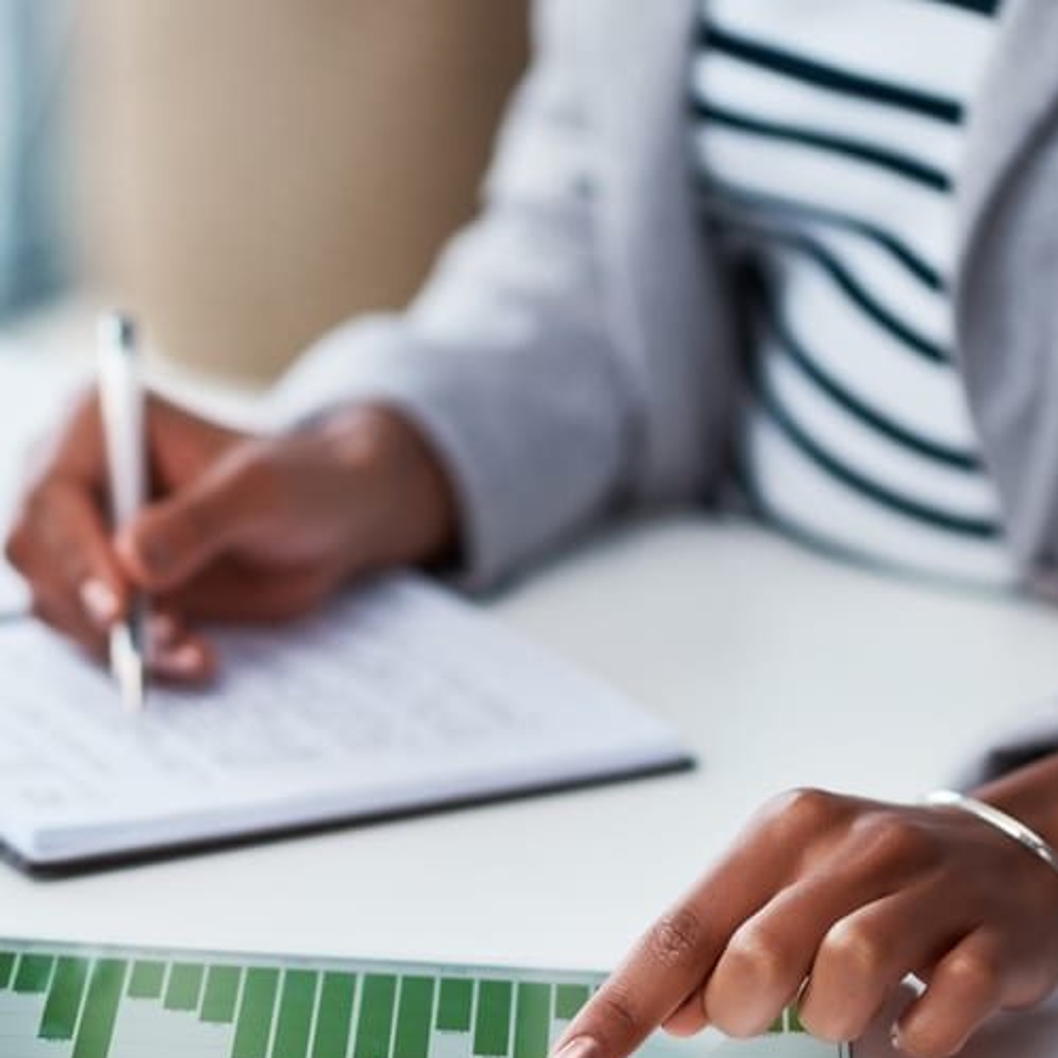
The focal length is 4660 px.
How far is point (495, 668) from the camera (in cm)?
124.8
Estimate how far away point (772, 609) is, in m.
1.323
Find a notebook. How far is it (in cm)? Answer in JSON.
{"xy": [68, 732], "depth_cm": 120.2}
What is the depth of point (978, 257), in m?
1.289
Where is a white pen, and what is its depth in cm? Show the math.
Pixel: (124, 478)
Endpoints: (119, 312), (130, 707)
Size in the image = sqrt((130 - 119)^2 + (707 - 312)^2) = 395 px
True size: about 10.8 cm
Depth = focal length * true size / size in the image = 4660 * 10.8 / 395 = 127.4 cm
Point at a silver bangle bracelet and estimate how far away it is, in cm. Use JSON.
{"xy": [1054, 866], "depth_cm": 108.7}
